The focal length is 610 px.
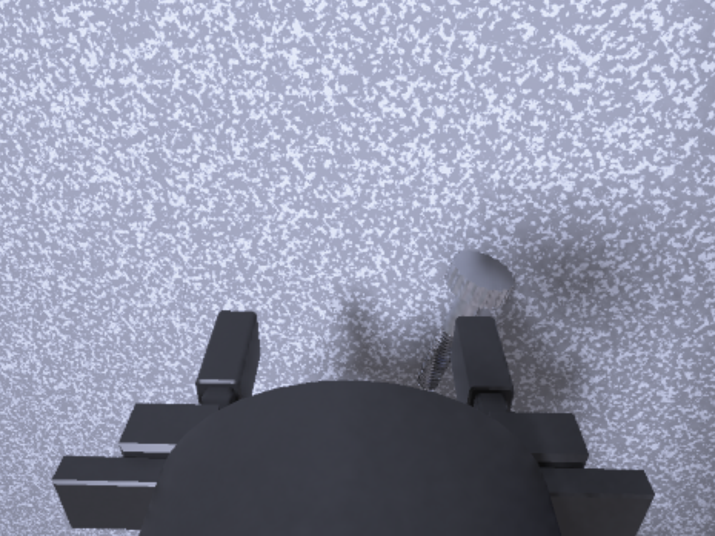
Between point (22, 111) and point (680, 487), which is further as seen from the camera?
point (680, 487)

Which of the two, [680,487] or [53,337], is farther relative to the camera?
[53,337]

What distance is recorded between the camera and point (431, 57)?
19.7 centimetres

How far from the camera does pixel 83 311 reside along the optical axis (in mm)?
290

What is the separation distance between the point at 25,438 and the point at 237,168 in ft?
0.787

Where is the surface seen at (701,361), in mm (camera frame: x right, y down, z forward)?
(135, 37, 240)

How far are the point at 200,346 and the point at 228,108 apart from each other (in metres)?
0.120

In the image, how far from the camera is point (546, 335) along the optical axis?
24.7cm

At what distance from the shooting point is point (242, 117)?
22.1 cm

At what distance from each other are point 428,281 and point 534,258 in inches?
1.65

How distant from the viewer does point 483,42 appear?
192mm

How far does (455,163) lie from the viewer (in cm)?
21.5

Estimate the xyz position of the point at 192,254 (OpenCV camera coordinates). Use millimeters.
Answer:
(-70, -6, 259)

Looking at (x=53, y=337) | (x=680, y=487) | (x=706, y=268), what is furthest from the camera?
(x=53, y=337)

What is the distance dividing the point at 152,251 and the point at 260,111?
0.085 metres

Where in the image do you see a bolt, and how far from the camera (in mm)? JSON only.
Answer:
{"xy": [474, 291], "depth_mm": 214}

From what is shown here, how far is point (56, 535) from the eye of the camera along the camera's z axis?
0.413 meters

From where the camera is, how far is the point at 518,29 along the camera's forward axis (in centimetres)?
18.8
